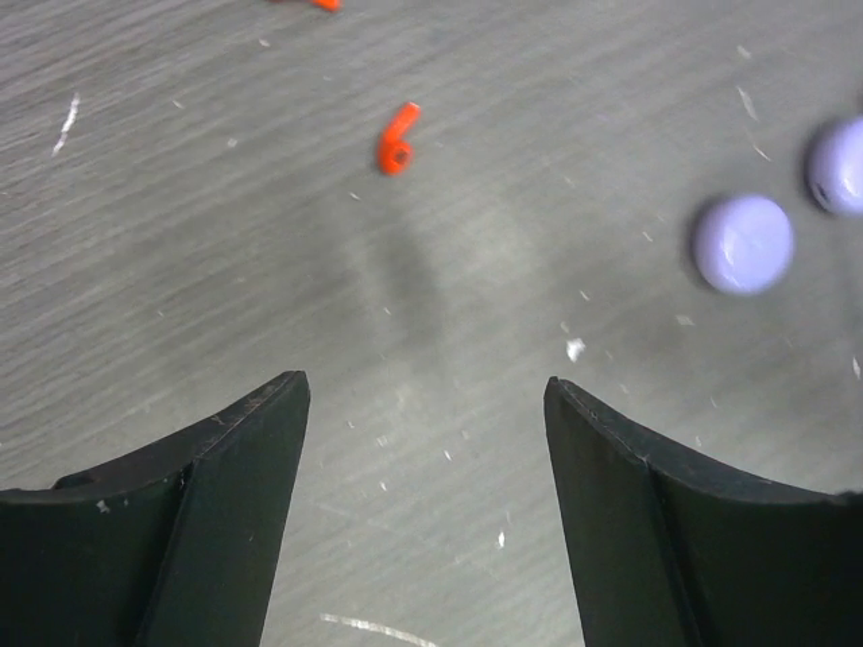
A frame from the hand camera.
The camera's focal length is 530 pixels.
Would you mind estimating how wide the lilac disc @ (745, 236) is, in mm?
50 mm
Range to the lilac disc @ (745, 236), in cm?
25.5 cm
